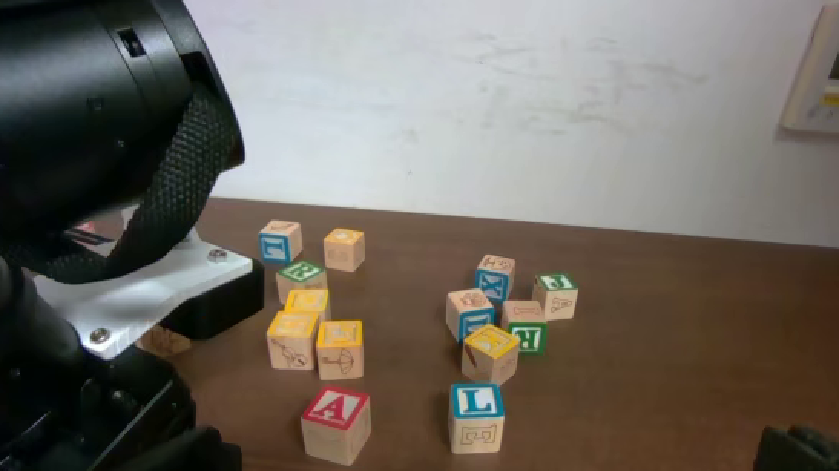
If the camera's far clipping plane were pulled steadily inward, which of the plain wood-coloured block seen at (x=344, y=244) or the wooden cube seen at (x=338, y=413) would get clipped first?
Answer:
the plain wood-coloured block
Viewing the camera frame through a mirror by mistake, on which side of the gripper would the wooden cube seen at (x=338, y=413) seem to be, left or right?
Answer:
right
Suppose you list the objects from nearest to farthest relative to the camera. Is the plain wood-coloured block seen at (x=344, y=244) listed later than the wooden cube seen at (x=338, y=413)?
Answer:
yes
